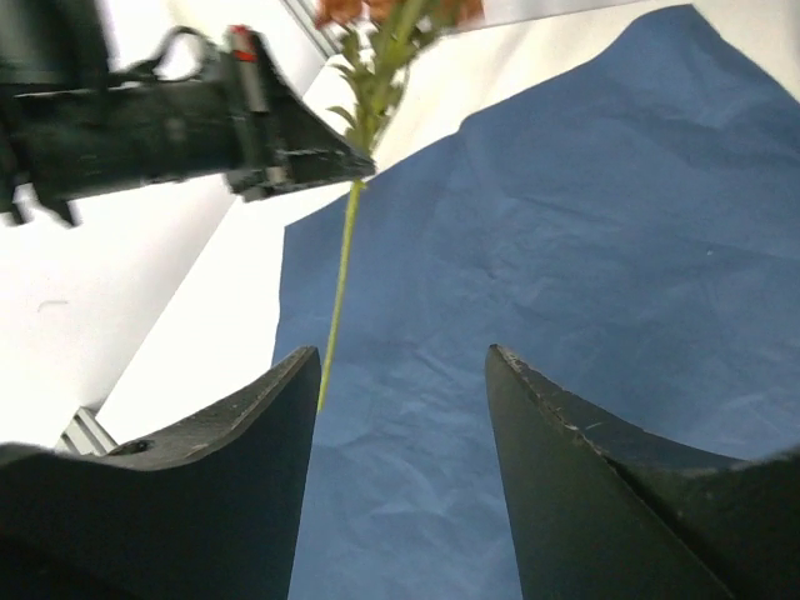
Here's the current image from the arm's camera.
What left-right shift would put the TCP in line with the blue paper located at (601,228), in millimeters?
171 to the right
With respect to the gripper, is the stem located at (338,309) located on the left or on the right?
left
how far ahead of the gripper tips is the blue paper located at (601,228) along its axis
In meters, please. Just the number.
0.235
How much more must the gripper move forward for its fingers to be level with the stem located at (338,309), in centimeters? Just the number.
24.3
